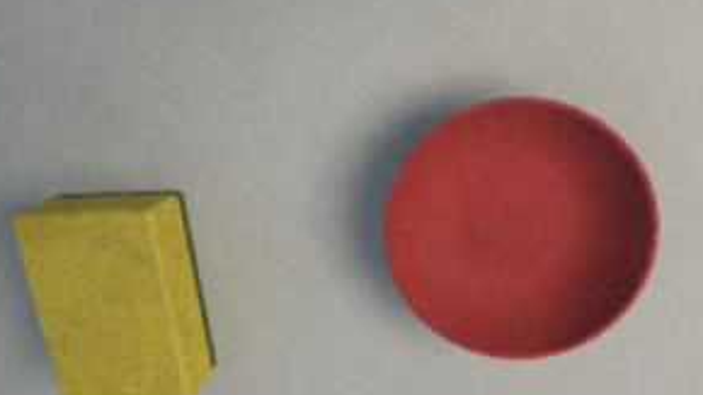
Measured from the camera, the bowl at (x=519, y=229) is 0.36m away.
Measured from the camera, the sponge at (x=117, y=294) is 0.38m away.
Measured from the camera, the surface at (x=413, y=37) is 0.35m away.
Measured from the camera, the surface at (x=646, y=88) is 0.33m away.
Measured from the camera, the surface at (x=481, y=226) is 0.36m away.
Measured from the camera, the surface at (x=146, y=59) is 0.38m away.
